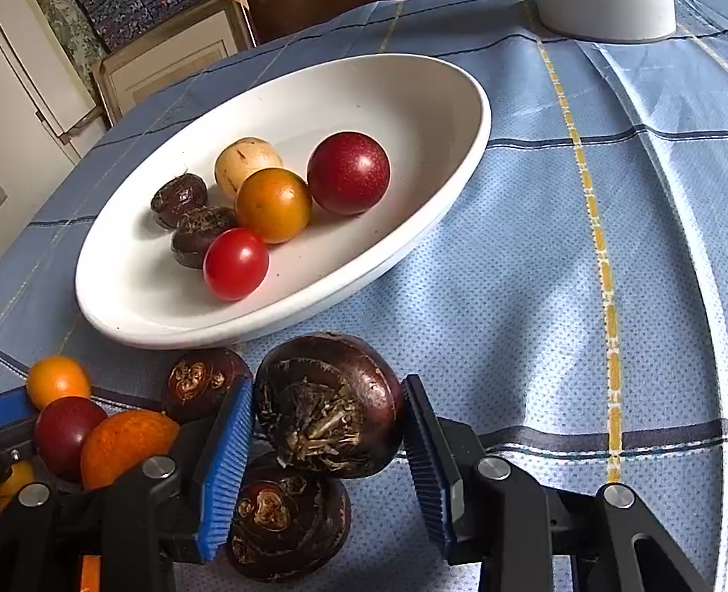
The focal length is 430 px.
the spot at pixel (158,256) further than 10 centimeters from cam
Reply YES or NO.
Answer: YES.
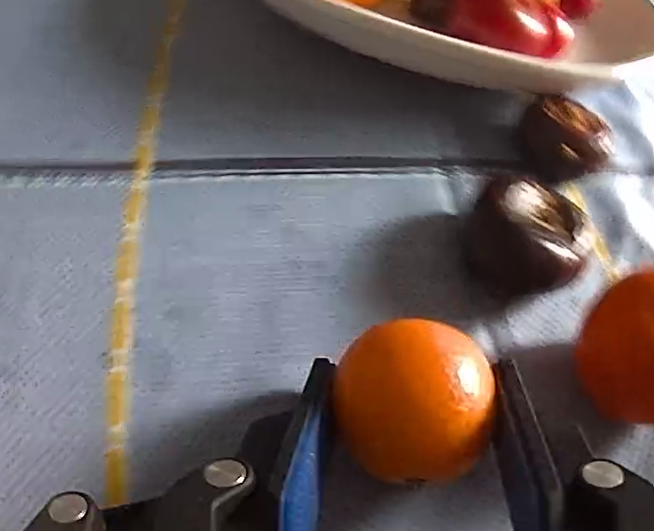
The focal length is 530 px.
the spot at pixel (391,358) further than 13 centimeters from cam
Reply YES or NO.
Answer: NO.
